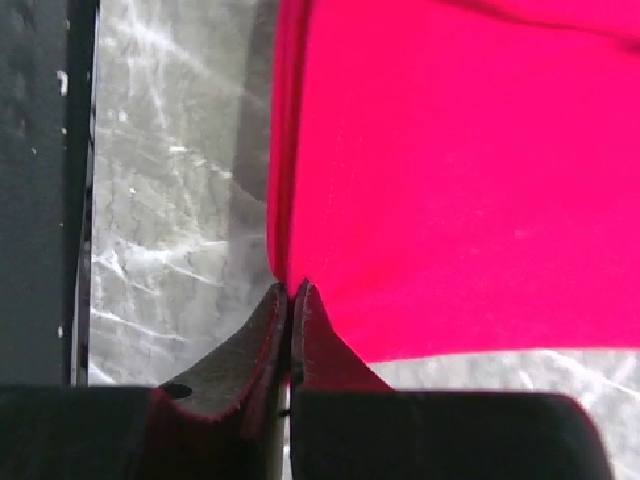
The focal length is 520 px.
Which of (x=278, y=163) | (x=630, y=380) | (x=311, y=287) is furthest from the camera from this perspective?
(x=630, y=380)

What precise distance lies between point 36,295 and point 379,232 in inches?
4.42

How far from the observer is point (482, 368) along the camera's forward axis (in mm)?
210

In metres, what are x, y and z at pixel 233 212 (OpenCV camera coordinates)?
(-0.028, -0.009, 0.167)

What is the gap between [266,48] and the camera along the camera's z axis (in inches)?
6.00

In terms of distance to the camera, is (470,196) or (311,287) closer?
(311,287)

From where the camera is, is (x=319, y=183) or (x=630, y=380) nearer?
(x=319, y=183)

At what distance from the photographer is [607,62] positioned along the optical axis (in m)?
0.17

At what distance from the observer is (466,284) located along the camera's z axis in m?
0.19

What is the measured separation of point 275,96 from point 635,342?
0.594 ft

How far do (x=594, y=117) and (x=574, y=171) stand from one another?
0.063 ft

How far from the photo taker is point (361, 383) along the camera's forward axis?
0.08 meters

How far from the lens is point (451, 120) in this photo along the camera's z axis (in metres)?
0.17

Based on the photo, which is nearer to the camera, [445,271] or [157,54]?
[157,54]

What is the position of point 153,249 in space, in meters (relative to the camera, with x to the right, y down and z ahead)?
(-0.054, 0.003, 0.165)

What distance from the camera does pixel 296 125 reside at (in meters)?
0.16

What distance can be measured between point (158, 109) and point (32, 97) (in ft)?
0.11

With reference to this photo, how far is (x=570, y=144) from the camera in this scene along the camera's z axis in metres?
0.18

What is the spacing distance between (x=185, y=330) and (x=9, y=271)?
0.06 meters

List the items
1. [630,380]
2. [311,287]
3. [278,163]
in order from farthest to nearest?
[630,380], [278,163], [311,287]

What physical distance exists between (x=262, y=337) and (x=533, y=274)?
0.13 meters

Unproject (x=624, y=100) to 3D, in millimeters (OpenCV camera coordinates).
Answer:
(105, -48, 178)

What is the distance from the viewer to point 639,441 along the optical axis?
24.5 centimetres
